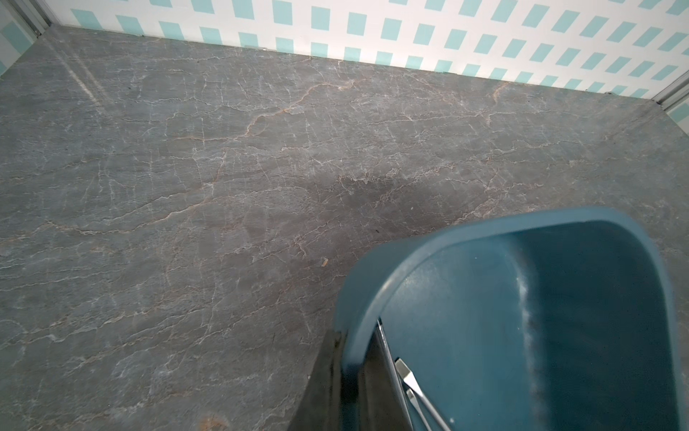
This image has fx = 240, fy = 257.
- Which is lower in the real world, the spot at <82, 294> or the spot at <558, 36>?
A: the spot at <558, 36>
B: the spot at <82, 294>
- B: the spot at <82, 294>
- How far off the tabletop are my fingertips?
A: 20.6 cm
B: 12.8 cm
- B: 12.8 cm
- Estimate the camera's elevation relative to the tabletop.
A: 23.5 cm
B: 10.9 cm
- A: 23.5 cm
